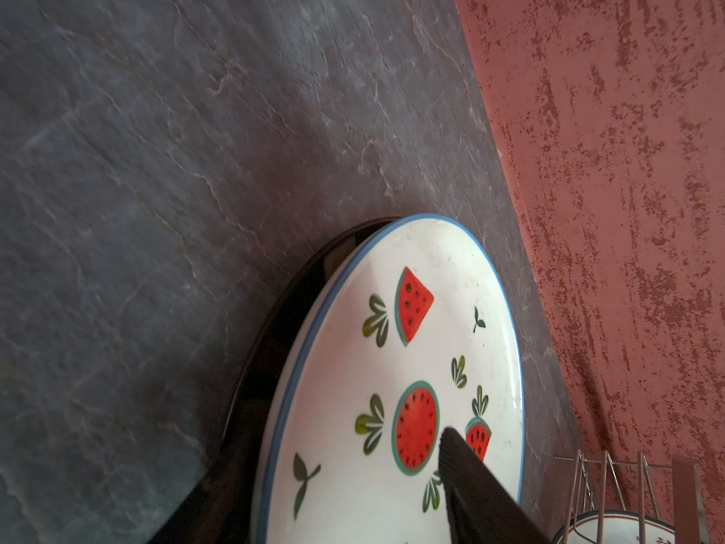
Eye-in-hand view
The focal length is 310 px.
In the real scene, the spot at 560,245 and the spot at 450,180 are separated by 8.1 inches, point to point.
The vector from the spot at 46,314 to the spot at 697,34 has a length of 16.9 inches.
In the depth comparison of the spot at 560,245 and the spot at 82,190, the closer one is the spot at 82,190.
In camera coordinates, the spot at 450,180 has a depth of 10.5 inches.
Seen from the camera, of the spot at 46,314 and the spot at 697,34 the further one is the spot at 697,34.
